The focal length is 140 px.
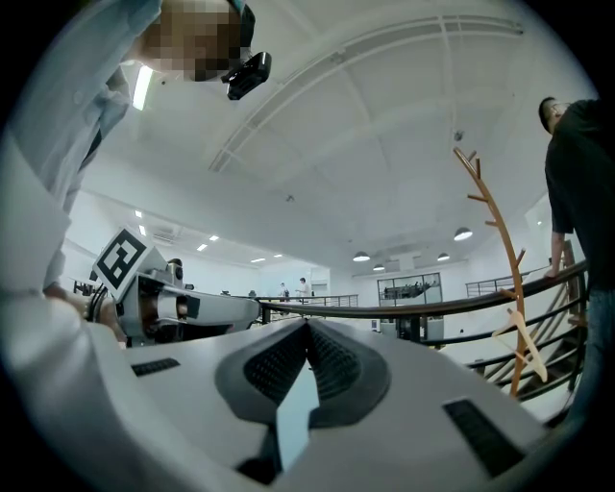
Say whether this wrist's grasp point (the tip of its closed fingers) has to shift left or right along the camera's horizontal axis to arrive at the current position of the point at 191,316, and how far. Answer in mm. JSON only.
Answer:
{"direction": "left", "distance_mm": 100}

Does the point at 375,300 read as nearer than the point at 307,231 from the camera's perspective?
No

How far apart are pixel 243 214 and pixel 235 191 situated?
1.935 feet

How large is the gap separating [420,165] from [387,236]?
136.42 inches

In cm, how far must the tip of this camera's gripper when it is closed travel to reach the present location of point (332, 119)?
295.8

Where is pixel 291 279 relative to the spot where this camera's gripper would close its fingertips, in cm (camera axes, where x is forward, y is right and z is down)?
(661.9, -79.5, 154.3)

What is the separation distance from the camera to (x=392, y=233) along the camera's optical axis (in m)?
5.461

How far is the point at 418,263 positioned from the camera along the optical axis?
18.765 ft

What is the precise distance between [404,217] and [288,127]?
15.077 ft

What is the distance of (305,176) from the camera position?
10.845 feet

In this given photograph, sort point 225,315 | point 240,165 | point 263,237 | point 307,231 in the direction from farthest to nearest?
1. point 307,231
2. point 263,237
3. point 240,165
4. point 225,315

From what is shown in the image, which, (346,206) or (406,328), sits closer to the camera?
(346,206)

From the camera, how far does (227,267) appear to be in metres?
6.614

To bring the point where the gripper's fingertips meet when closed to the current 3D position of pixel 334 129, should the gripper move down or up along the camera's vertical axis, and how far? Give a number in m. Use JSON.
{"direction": "up", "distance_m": 2.168}

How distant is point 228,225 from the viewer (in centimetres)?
313.3

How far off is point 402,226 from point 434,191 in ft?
6.335

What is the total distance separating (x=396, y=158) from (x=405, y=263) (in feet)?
16.142

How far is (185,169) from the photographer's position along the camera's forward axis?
2.307m

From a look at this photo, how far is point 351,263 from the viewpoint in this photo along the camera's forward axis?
267.17 inches

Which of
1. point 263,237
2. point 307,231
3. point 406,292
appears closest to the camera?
point 263,237

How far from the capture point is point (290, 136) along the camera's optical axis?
2.352 meters

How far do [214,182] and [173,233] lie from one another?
4778 mm

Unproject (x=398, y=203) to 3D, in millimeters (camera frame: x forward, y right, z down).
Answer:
(4011, 2807, -1326)

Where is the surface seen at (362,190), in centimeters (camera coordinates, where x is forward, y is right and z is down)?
(373.9, 150.6, -152.5)

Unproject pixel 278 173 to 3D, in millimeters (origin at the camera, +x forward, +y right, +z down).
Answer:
(3153, -713, -1696)

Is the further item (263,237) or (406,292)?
(406,292)

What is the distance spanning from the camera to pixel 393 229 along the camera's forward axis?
5244 millimetres
